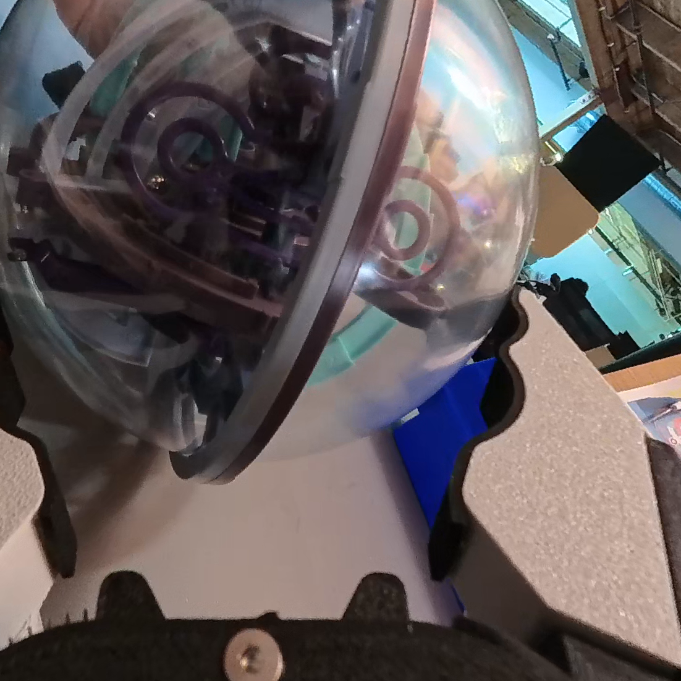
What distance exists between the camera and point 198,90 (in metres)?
0.084

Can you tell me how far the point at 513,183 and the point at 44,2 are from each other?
0.102 meters

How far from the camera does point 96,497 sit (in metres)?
0.144

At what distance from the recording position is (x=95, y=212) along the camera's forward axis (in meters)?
0.085

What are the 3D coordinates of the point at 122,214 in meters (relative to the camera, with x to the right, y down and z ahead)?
(-0.041, -0.024, 0.085)

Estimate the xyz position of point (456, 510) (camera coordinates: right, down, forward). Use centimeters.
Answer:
(1.5, 2.3, 7.5)

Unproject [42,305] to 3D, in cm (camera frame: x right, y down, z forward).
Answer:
(-6.2, -0.8, 9.3)

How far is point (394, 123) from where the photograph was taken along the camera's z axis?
74 millimetres

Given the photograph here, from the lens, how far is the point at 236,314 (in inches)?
3.36

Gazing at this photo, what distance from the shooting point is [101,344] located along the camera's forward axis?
0.094 m

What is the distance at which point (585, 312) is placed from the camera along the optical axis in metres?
2.916

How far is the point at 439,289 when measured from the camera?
10.0 centimetres

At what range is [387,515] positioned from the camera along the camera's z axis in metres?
0.306
